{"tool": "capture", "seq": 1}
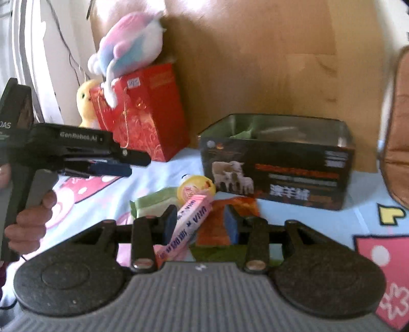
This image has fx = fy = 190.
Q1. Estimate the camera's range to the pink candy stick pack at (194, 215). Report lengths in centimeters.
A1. 20.6 centimetres

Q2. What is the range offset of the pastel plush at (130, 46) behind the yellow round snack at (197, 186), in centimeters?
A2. 4.1 centimetres

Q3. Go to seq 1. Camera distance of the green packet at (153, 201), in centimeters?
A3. 23.7 centimetres

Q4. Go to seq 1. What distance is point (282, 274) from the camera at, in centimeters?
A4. 4.8 centimetres

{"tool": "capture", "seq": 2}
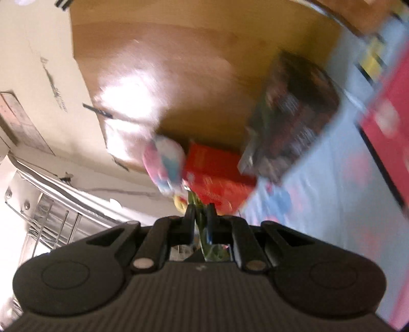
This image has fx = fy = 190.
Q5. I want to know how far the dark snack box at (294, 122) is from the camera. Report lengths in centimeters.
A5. 21.0 centimetres

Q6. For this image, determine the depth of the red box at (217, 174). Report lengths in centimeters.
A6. 48.6 centimetres

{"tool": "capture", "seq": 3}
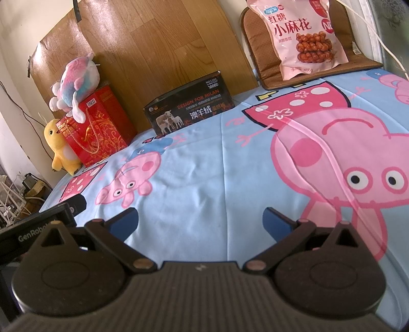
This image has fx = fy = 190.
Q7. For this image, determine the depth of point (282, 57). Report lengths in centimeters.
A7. 37.9 centimetres

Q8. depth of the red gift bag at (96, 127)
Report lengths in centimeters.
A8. 49.4 centimetres

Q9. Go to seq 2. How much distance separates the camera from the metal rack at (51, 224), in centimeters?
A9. 194.8 centimetres

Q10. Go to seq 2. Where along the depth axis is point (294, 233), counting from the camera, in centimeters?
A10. 7.3 centimetres

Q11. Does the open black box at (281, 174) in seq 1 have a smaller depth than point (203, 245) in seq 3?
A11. nope

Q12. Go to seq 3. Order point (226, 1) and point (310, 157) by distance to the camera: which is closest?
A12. point (310, 157)

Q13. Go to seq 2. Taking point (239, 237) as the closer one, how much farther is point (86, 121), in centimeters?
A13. 52.4 centimetres

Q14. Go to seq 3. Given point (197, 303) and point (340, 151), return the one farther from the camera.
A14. point (340, 151)

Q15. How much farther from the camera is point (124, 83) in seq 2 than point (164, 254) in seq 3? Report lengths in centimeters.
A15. 23.3 centimetres

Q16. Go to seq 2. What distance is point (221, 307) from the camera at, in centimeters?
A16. 3.8 centimetres

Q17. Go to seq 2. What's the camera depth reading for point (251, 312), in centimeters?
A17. 3.6 centimetres

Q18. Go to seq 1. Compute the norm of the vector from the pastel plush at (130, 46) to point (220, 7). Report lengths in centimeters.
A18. 17.2 centimetres

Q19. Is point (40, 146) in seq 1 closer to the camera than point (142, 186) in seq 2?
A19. yep

